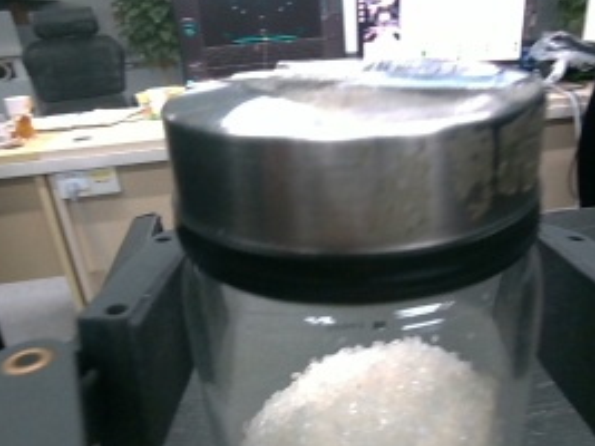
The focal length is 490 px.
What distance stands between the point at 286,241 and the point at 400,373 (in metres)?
0.026

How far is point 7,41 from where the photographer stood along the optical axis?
342.8cm

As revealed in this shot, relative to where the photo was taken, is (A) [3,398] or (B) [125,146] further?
(B) [125,146]

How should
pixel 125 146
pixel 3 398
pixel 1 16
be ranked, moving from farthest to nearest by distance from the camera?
1. pixel 1 16
2. pixel 125 146
3. pixel 3 398

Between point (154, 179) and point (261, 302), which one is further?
point (154, 179)

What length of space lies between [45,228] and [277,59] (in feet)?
3.358

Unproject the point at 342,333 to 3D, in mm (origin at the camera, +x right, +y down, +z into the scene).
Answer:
(6, 15, 64)

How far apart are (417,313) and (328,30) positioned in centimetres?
199.5

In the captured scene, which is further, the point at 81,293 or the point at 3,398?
the point at 81,293

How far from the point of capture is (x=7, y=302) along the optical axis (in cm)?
208.5

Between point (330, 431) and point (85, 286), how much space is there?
1.637 m

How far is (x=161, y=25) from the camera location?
338.5cm

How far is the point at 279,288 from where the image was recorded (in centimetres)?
6.3

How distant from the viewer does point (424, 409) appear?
70mm

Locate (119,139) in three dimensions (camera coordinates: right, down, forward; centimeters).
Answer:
(-51.7, -24.4, 143.6)

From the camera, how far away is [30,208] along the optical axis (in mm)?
1420

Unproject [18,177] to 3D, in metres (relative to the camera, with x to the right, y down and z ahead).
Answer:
(-0.767, -0.126, 1.371)

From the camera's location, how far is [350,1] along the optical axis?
6.189ft

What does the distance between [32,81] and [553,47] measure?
7.796 feet

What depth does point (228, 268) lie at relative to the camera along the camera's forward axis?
6.5 cm

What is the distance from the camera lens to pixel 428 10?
1817 millimetres

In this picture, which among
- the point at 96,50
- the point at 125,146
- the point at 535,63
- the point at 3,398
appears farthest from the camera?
the point at 96,50

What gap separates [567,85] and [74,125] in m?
1.681
